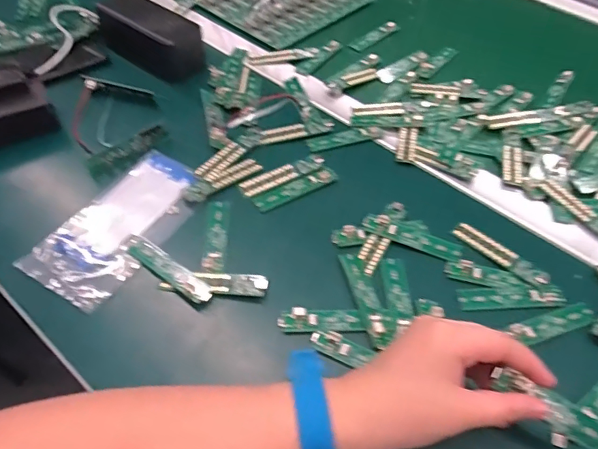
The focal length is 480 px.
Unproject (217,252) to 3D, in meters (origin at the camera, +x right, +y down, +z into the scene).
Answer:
(-0.067, 0.023, 0.396)

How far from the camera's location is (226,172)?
0.453 meters

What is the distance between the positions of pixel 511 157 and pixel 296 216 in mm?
230

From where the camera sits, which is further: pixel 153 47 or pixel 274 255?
pixel 153 47

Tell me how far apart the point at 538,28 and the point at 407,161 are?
38.0 centimetres

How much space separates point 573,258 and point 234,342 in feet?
0.983

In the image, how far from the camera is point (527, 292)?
1.268ft

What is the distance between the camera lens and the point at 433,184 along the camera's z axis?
1.550 ft

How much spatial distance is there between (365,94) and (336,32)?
0.401ft

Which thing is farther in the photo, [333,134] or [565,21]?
[565,21]

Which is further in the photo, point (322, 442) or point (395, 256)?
point (395, 256)

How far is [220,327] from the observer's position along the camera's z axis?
1.196 ft

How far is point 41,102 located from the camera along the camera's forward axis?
46.6cm

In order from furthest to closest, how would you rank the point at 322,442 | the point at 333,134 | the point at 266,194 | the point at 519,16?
the point at 519,16 → the point at 333,134 → the point at 266,194 → the point at 322,442

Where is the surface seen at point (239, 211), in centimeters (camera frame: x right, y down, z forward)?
(-5.3, -1.1, 42.6)

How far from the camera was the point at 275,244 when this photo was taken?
1.358 ft

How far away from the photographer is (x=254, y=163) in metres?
0.464

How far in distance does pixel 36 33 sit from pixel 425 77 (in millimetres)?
461

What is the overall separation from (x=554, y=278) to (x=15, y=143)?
1.685ft

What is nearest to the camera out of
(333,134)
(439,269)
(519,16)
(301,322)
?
(301,322)

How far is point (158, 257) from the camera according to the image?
0.389 meters

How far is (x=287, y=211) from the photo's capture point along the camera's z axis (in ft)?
1.429

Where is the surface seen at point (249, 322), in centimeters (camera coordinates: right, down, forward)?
(-3.7, 7.5, 36.5)
